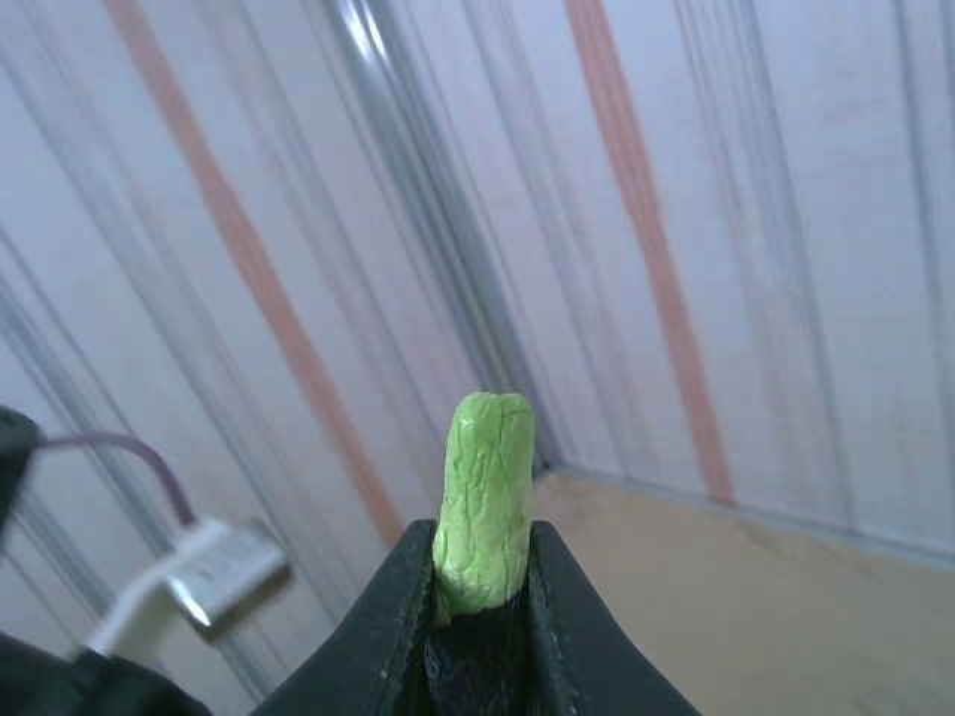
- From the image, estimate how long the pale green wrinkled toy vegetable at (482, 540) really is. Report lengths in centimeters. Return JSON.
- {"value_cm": 3.0}
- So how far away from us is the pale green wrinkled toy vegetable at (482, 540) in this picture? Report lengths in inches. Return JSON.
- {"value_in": 3.2}
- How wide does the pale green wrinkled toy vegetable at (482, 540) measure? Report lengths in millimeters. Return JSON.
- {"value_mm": 13}
